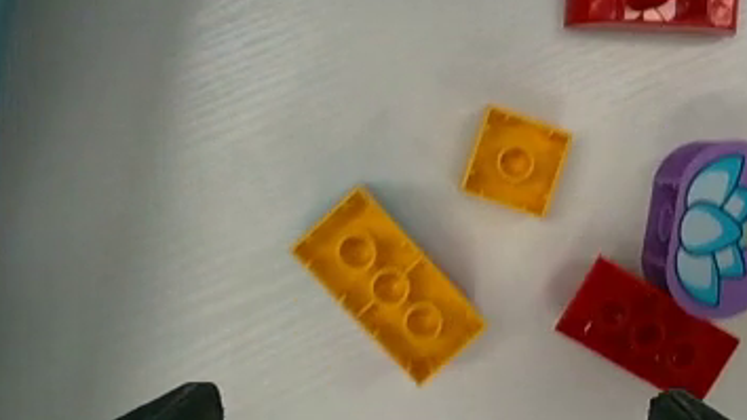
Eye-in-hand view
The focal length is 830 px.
If a person has spotted the orange-yellow lego near column 366, row 260, is looking rightward in the picture the right advice for finding the red lego near column 619, row 313? Answer: yes
In the horizontal range covered by the orange-yellow lego near column 366, row 260 and the red lego near column 619, row 313, is the red lego near column 619, row 313 at the left or right end? Answer: right
